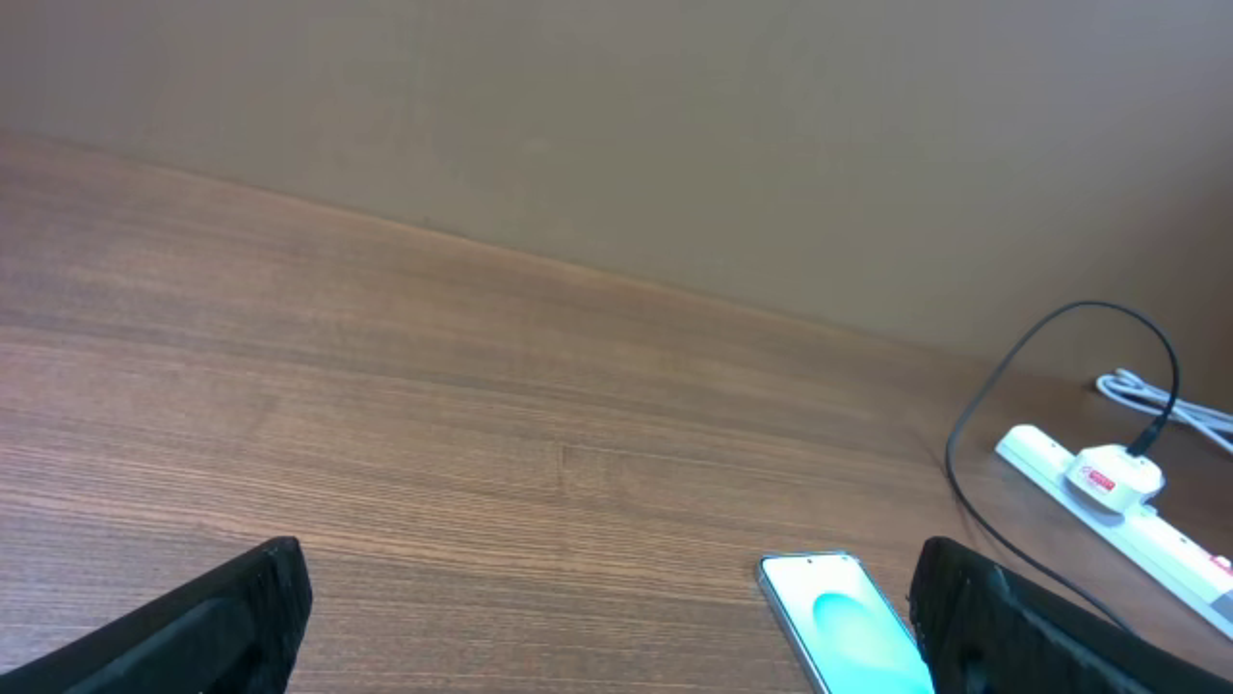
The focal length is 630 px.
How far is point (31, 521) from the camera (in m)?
0.25
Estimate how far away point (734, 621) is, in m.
0.31
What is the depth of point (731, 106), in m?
0.57
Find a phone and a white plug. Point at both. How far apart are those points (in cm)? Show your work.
Phone: at (854, 644), depth ≈ 31.1 cm
White plug: at (1120, 479), depth ≈ 47.1 cm
Difference in the image plane ≈ 26.9 cm
Depth difference = 47.1 - 31.1 = 16.0 cm
Straight-line distance = √(difference in the image plane² + depth difference²) = √(26.9² + 16.0²) = 31.3 cm
